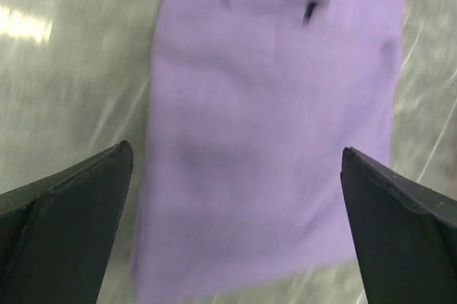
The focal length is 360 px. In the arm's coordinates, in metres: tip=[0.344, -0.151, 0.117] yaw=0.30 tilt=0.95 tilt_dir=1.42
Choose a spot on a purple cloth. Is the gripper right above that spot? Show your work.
Purple cloth: pixel (262, 94)
Spot straight below the gripper: (159, 129)
Gap right in the image ≈ 0.080 m
Gap up in the image ≈ 0.024 m
Image right, in the arm's axes = (cos(yaw), sin(yaw)) = (cos(0.30), sin(0.30)) = (0.955, 0.296)
Image up, in the arm's axes = (-sin(yaw), cos(yaw)) = (-0.296, 0.955)
Move = gap right · image right + gap up · image up = 0.080 · (0.955, 0.296) + 0.024 · (-0.296, 0.955) = (0.069, 0.047) m
Target = tip + move = (0.344, -0.151) + (0.069, 0.047) = (0.413, -0.104) m
Length of the move = √(0.069² + 0.047²) = 0.083 m
Lined up (within 0.02 m)? 0.083 ≥ 0.02, so no
